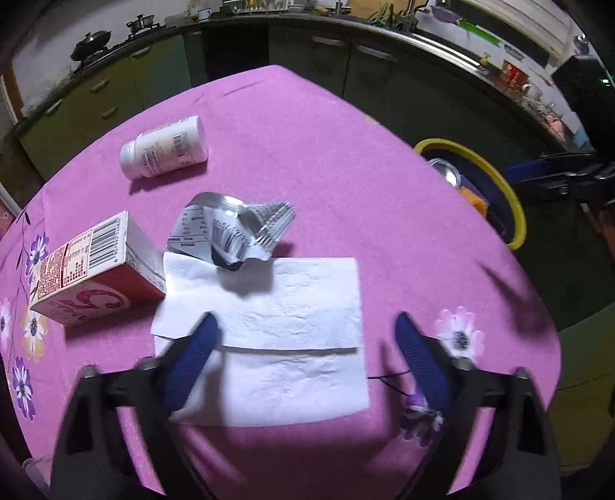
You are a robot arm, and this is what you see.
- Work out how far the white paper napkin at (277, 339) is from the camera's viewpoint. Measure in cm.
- 12 cm
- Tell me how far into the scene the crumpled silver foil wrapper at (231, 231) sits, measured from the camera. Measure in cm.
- 11 cm
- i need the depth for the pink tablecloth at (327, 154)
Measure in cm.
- 21 cm
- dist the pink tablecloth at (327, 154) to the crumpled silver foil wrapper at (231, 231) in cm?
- 14 cm
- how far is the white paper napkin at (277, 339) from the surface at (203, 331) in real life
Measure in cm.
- 4 cm
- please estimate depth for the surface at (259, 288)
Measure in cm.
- 13 cm
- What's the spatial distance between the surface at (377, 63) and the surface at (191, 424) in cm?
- 85 cm
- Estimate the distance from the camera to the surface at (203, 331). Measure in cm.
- 10 cm
